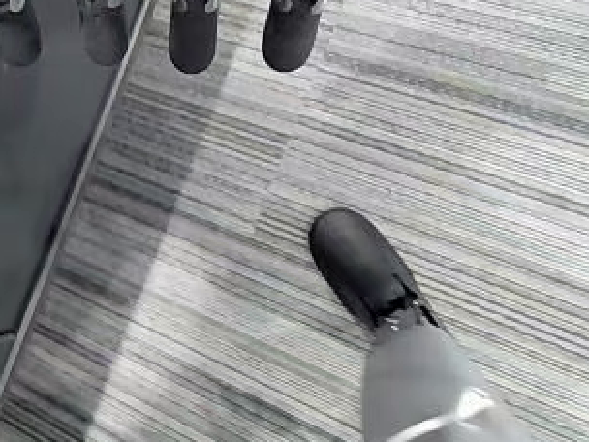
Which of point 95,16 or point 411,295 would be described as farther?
point 411,295

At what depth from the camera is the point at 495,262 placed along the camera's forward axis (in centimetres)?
58.2

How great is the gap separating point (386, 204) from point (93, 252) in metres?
0.290

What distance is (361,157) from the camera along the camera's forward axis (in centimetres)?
59.6

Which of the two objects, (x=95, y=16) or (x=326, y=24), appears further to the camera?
(x=326, y=24)

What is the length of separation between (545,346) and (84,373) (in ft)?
1.365

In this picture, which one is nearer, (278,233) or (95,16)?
(95,16)

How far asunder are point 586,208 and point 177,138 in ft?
1.175

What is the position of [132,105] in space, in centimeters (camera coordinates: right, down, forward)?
(-16.7, -12.1, 62.1)

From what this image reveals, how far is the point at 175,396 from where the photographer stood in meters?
0.597

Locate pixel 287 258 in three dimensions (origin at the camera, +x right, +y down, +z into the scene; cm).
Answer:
(-0.8, 3.6, 59.6)

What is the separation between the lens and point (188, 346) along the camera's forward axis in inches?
23.58

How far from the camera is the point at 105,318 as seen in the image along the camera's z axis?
0.607 m

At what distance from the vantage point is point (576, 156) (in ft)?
1.919

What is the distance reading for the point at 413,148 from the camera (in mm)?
593

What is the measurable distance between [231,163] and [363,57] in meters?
0.157

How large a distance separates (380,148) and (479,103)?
0.089m

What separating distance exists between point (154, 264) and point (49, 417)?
196 millimetres

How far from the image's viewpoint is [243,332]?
59.6 centimetres

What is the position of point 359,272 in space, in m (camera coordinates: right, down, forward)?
(0.052, 0.044, 0.557)

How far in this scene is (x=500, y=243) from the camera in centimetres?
58.3
